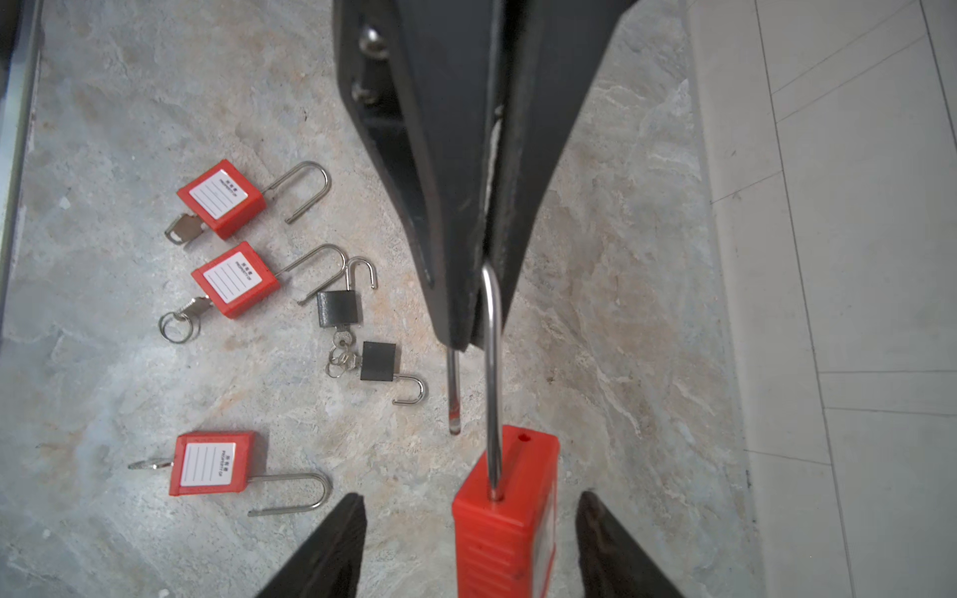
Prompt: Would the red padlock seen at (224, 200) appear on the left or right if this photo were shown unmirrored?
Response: left

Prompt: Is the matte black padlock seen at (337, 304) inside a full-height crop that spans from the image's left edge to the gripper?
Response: yes

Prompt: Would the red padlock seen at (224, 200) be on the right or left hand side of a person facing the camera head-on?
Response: right

